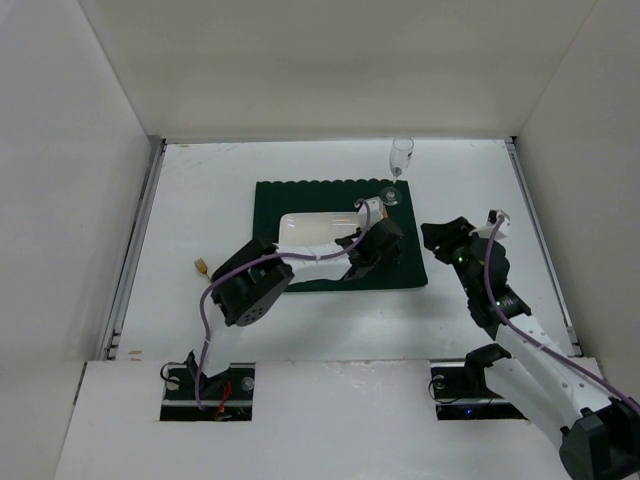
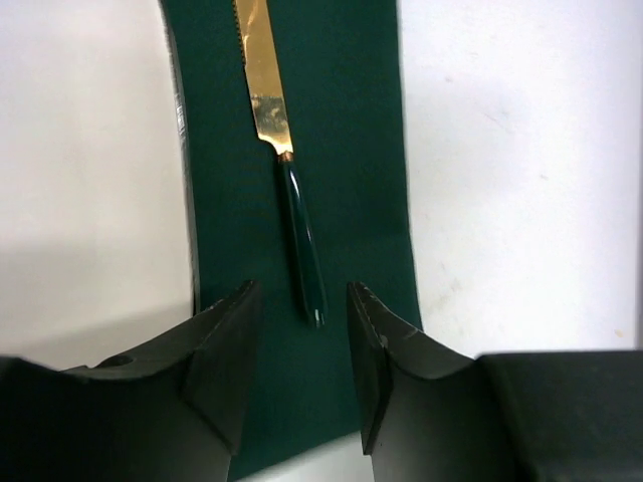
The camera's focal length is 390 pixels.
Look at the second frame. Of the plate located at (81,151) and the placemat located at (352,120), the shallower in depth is the plate.
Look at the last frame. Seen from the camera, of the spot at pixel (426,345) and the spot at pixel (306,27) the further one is the spot at pixel (306,27).
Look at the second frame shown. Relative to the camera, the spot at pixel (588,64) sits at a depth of 35.2 cm.
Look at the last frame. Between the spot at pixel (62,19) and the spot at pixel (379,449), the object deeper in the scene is the spot at pixel (62,19).
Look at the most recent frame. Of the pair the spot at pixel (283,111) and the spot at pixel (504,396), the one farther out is the spot at pixel (283,111).
